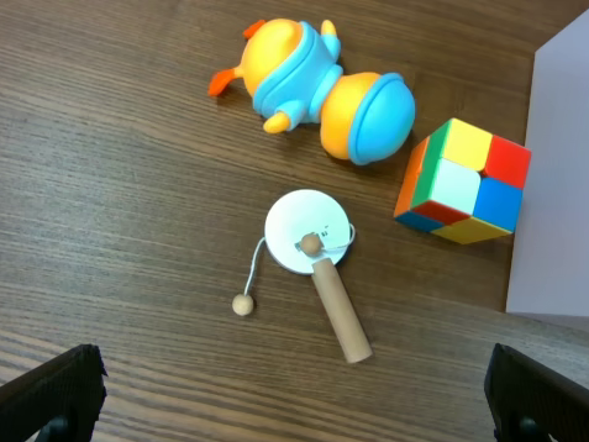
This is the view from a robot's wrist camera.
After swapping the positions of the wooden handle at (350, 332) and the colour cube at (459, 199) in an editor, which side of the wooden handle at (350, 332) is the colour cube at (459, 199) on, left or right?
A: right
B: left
B
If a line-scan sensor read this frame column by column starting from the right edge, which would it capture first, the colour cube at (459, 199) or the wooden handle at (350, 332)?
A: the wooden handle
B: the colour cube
B
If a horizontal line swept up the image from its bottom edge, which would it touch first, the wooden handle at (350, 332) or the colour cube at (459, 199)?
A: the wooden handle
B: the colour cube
A
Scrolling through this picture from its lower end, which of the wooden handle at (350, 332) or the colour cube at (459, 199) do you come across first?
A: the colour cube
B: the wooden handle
B
